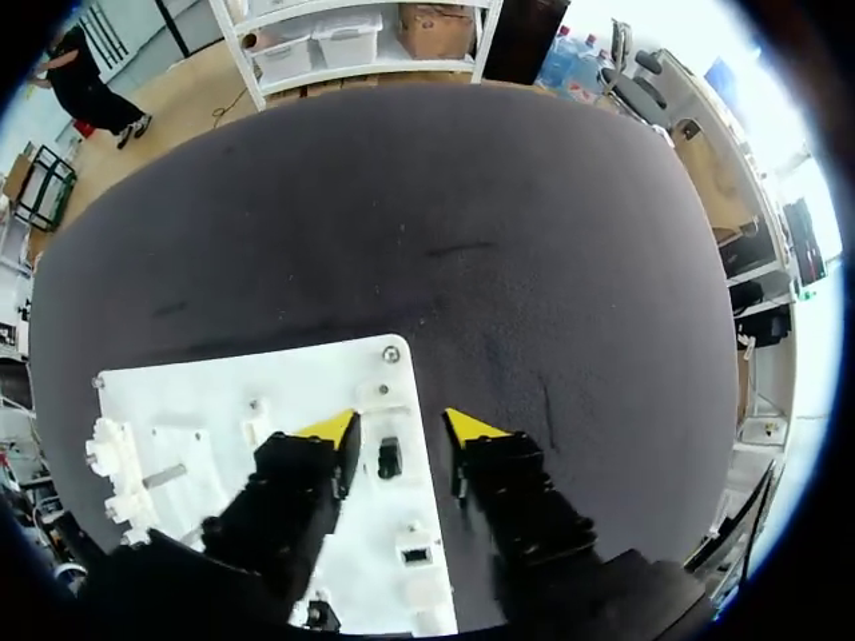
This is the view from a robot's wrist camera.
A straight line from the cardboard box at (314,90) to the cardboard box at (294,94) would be 10.1 centimetres long.
